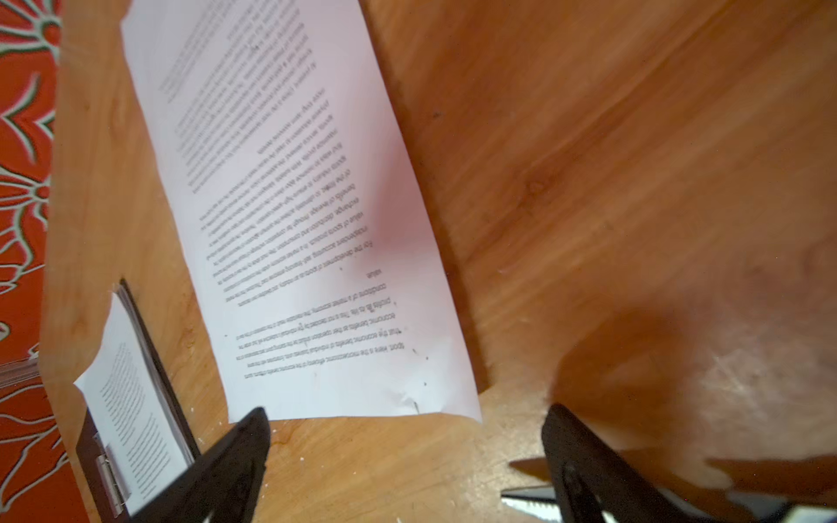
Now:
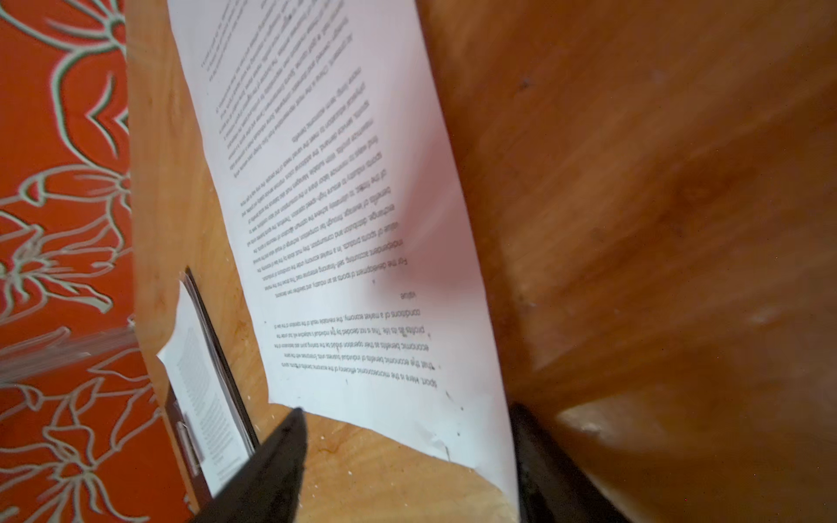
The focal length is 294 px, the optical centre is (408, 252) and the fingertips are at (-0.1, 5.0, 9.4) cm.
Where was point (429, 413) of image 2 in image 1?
[398, 375]
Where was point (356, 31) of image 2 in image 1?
[319, 59]
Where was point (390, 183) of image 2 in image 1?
[354, 180]
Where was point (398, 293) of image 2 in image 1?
[365, 274]
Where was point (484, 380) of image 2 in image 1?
[444, 325]
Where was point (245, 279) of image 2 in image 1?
[203, 294]
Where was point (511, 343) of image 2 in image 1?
[458, 289]
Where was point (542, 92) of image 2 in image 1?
[447, 120]
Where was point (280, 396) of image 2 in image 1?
[241, 410]
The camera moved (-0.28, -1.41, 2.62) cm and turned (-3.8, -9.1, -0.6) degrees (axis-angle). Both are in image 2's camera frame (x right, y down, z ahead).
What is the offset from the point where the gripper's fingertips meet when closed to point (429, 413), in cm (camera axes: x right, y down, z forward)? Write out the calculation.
Match in image 1: (398, 375)
Lens distortion: small
With the camera's turn undone = (398, 375) rotated by (3.8, 9.1, 0.6) degrees = (443, 354)
Parallax in y = 354 - 413 = -59 px
Pixels from centre = 354 - 252 = 102 px
Depth = (focal length × move down - pixels from centre × move ahead) / parallax = (294 × (-1.41) - 102 × 2.62) / (-59) = (-414.54 - 267.24) / (-59) = -681.78 / (-59) = 11.6 cm
Right of the camera ≈ 0.8 cm
Down from the camera ≈ 5.9 cm
Offset = (right, down, depth) - fingertips = (0.8, 5.9, 11.6) - (-0.1, 5.0, 9.4) = (0.9, 0.9, 2.2) cm
Is that point where the fingertips would close? no
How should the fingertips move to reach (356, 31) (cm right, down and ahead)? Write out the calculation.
Match in image 1: (319, 59)
Lens distortion: small, but non-square pixels can throw off triangulation
Depth ≈ 11.1 cm
Right of the camera ≈ -2.0 cm
Down from the camera ≈ -7.8 cm
Offset = (right, down, depth) - fingertips = (-2.0, -7.8, 11.1) - (-0.1, 5.0, 9.4) = (-1.9, -12.8, 1.7) cm
Is that point where the fingertips would close? no
